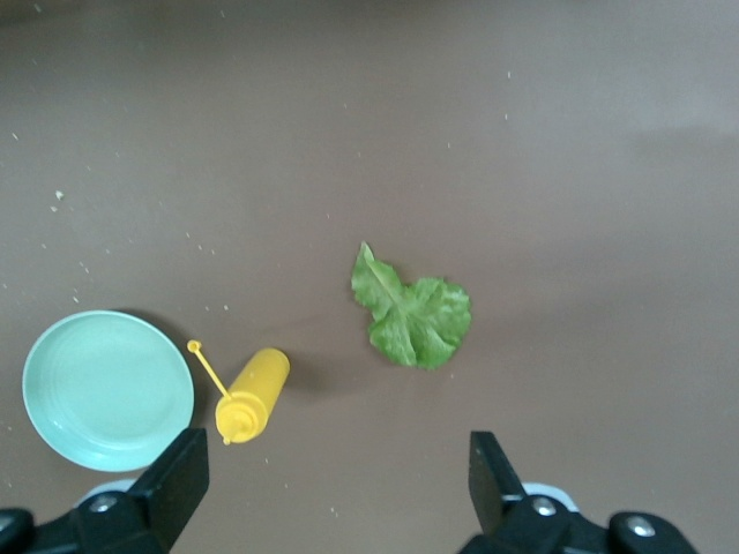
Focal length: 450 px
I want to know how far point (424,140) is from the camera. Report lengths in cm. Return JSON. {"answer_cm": 51.0}
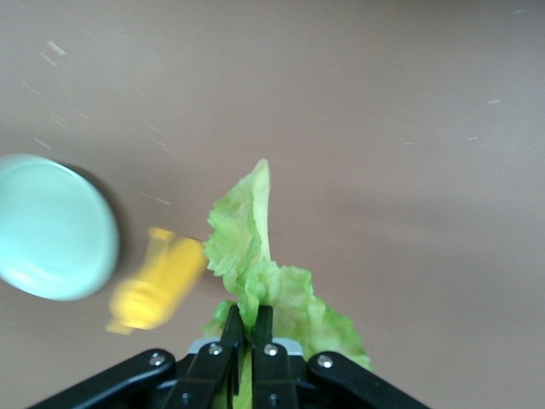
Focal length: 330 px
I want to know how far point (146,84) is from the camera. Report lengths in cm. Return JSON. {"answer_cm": 40.8}
